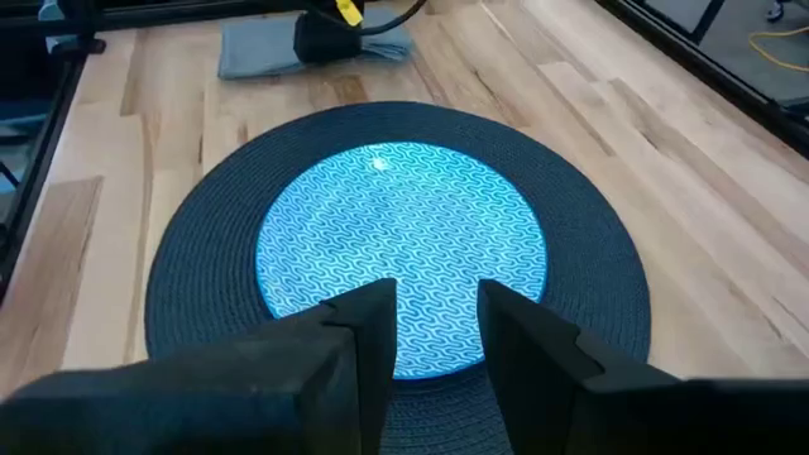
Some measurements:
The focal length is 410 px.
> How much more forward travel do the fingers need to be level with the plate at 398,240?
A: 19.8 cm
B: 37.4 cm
A
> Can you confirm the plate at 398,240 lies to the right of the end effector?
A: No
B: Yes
A
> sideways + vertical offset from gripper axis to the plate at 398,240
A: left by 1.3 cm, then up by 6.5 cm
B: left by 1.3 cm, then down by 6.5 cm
B
